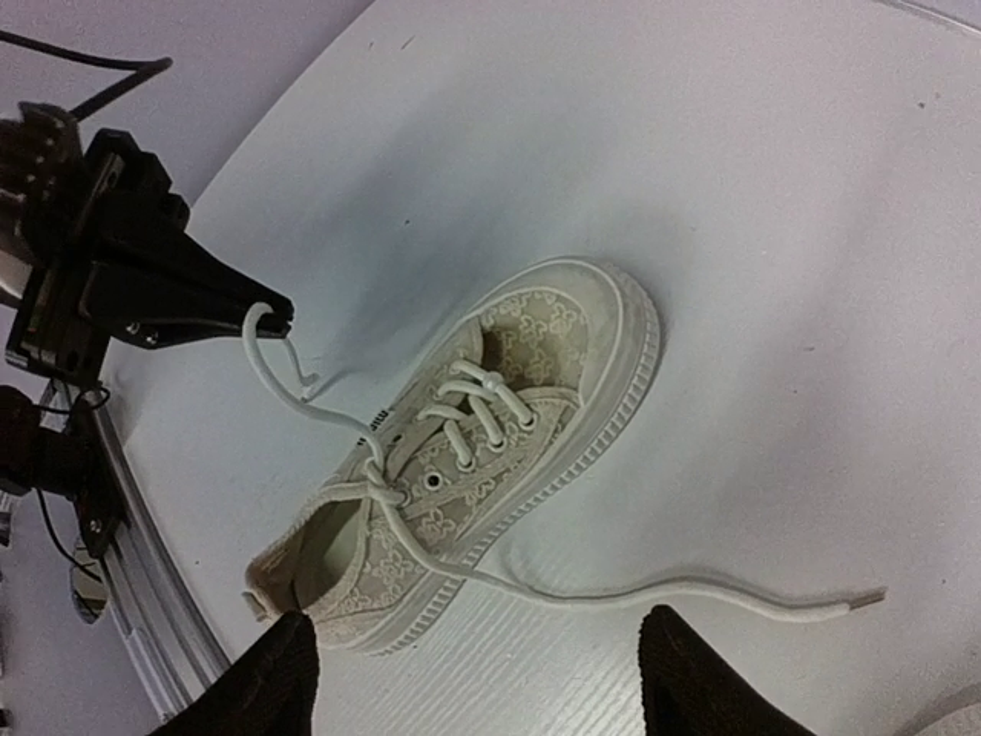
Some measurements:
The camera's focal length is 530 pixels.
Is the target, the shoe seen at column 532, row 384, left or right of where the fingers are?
Right
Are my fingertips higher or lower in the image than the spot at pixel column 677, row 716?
Higher
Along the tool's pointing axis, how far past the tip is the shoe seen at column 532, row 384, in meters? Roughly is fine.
0.16 m
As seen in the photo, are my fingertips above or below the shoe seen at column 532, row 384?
Below
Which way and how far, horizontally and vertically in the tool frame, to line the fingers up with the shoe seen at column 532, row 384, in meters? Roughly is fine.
0.02 m right; 0.03 m down
